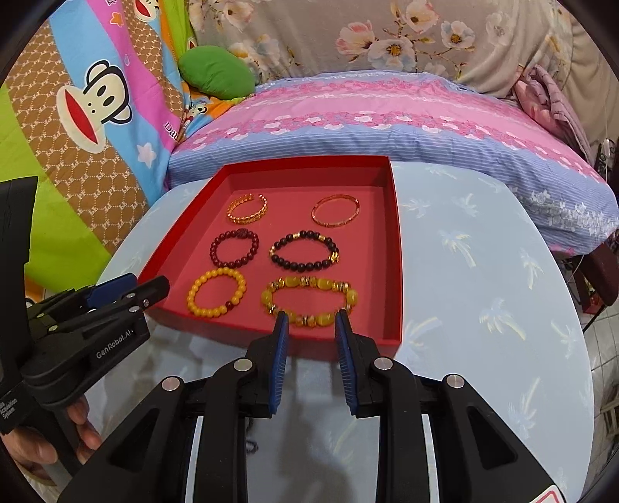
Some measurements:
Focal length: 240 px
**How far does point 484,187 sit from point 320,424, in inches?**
14.9 in

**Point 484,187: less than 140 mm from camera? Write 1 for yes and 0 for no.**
0

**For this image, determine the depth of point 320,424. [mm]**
144 mm

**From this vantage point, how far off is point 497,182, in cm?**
29.5 cm

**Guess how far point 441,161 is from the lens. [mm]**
361 mm

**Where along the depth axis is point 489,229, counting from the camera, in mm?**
232 mm

